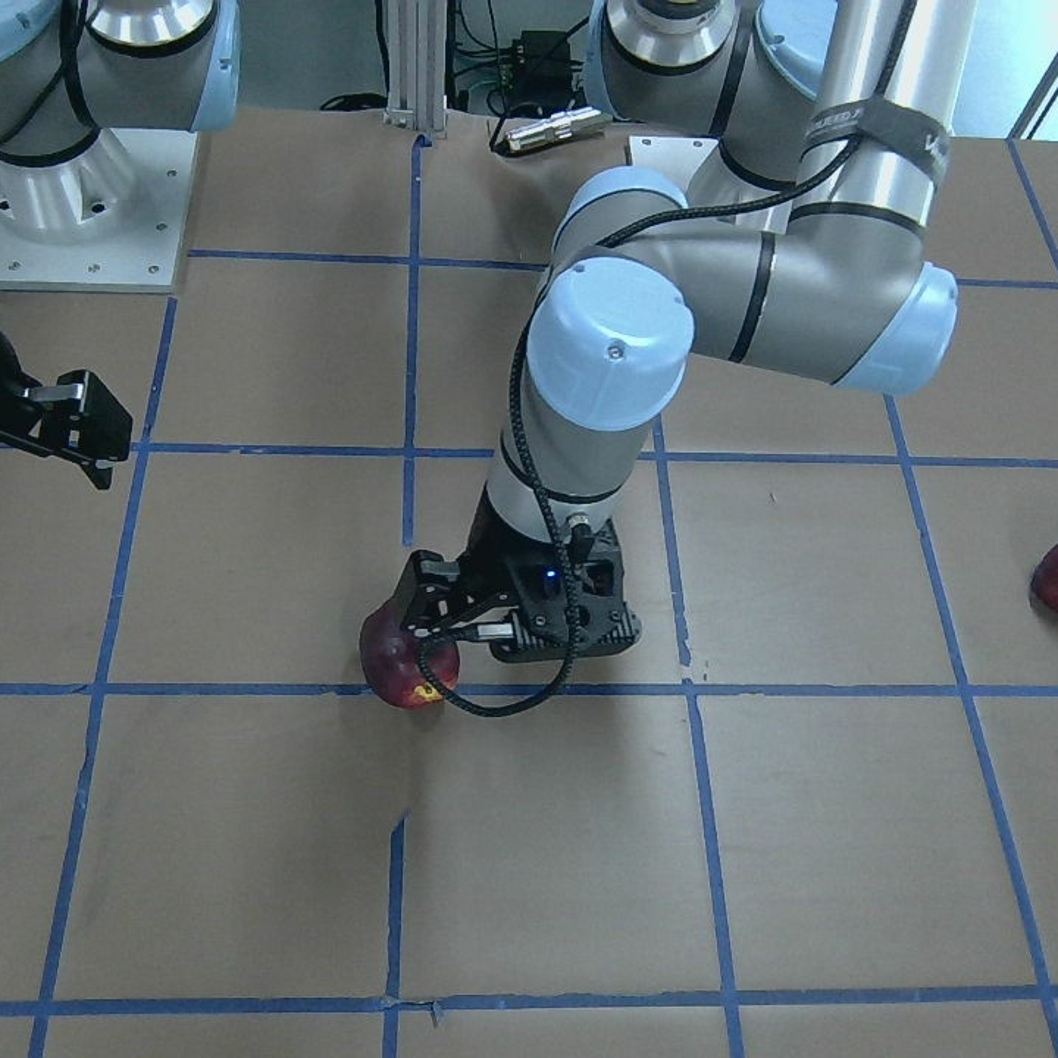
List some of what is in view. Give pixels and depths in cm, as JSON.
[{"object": "aluminium frame post", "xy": [416, 28], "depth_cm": 108.8}]
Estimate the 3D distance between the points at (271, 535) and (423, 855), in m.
0.314
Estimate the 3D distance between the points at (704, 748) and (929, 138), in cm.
48.5
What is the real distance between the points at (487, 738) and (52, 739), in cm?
34.8
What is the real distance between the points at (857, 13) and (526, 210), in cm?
59.4
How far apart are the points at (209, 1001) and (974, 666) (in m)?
0.675
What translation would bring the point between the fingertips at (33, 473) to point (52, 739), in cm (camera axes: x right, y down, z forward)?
-6.4, 20.1, 17.8
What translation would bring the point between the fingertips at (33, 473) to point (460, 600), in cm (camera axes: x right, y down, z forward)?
26.6, 8.1, 3.9
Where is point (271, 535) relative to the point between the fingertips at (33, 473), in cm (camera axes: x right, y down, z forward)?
9.0, 3.8, 27.7
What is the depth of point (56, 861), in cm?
77.2
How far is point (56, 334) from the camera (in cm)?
102.8
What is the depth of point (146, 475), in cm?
94.6
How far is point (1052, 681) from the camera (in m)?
0.883
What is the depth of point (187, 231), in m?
1.095
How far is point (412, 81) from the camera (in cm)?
114.3
